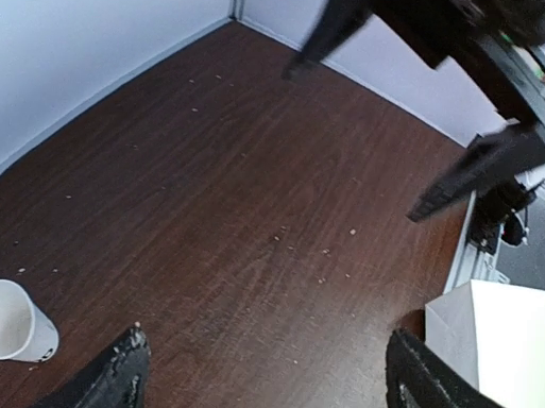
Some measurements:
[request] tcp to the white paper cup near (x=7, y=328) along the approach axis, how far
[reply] 6.1 inches
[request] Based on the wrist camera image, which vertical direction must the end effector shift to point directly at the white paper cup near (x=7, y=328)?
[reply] down
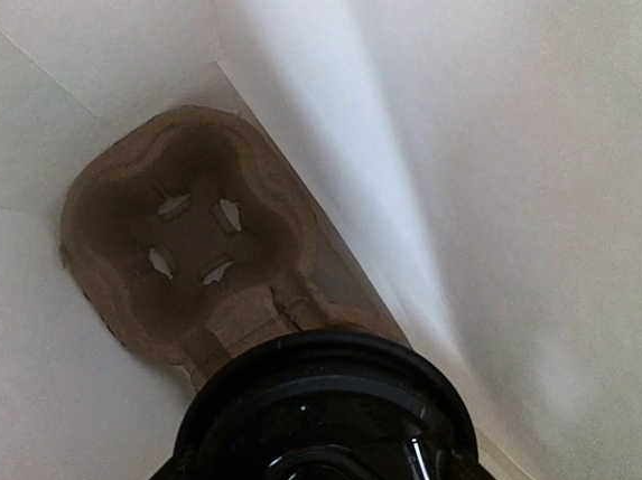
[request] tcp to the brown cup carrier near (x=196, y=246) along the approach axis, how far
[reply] 5.0 inches
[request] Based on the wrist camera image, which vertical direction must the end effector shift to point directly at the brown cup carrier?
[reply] up
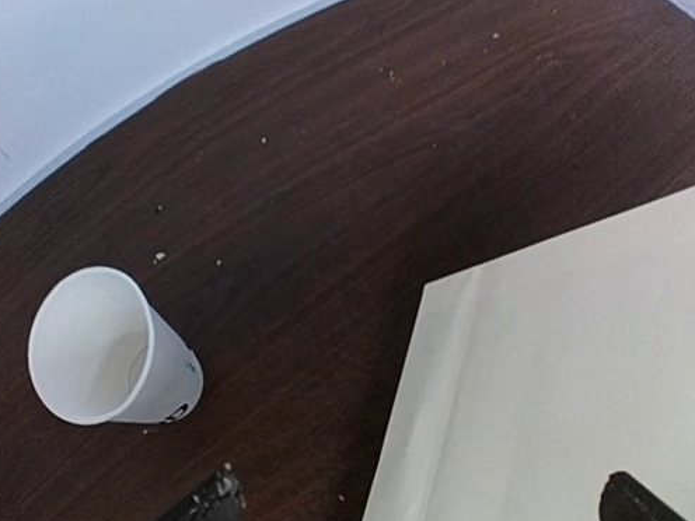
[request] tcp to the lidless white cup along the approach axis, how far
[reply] 6.0 inches
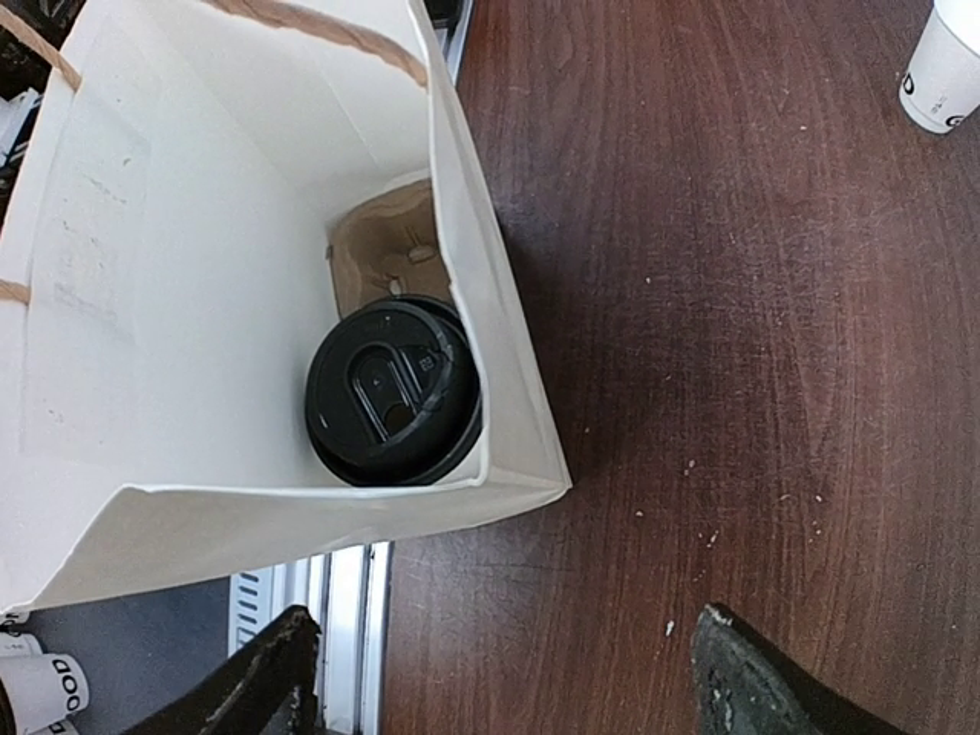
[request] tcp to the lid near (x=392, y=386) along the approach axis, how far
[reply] 4.9 inches
